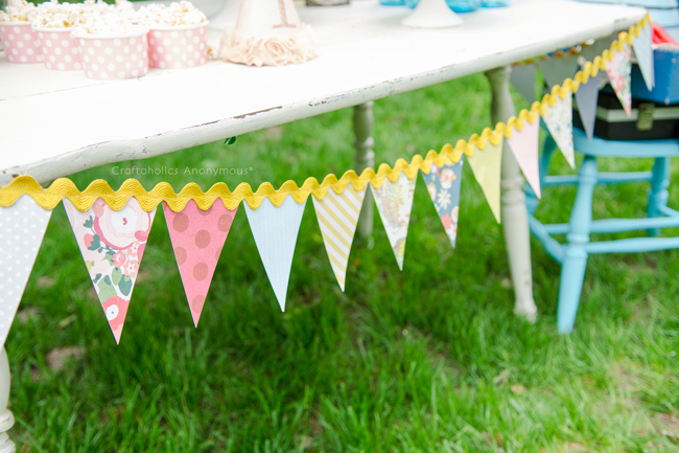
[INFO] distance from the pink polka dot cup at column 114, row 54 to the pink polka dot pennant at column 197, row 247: 34 centimetres.
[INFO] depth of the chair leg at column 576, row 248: 187 centimetres.
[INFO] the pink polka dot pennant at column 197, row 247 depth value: 122 centimetres.
